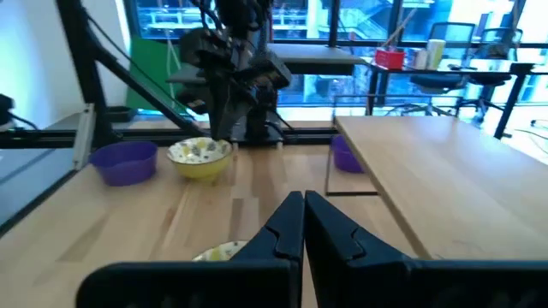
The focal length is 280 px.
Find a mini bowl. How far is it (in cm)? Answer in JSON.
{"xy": [200, 155], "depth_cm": 58.4}
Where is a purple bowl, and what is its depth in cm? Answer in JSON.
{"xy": [134, 152], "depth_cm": 58.6}
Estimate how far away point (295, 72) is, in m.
1.139
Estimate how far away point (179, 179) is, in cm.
54.1
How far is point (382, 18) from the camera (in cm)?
324.7
